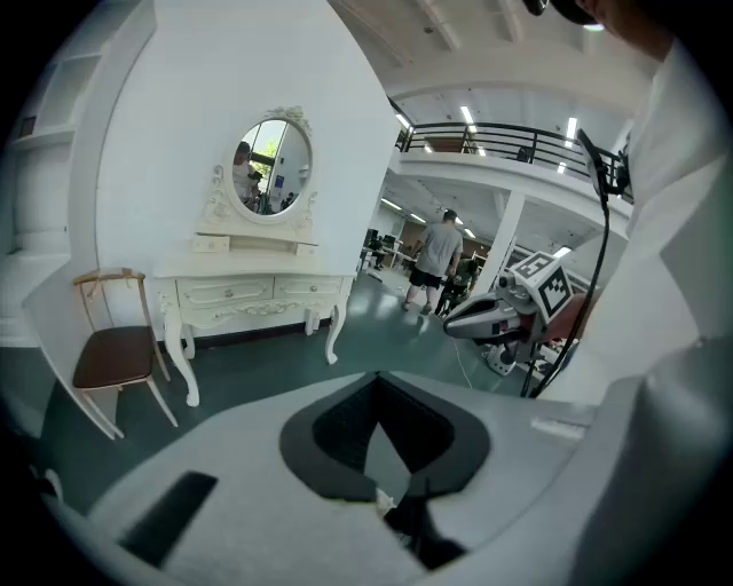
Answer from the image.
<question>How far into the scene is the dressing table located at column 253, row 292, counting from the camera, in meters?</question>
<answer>0.706 meters</answer>
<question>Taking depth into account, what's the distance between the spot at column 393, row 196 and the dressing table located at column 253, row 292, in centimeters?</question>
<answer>549.5 centimeters</answer>
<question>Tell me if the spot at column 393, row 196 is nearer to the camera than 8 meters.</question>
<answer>Yes</answer>
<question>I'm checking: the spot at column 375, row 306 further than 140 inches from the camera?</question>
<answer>No</answer>
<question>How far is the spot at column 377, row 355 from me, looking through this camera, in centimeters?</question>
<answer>164.3 centimeters</answer>
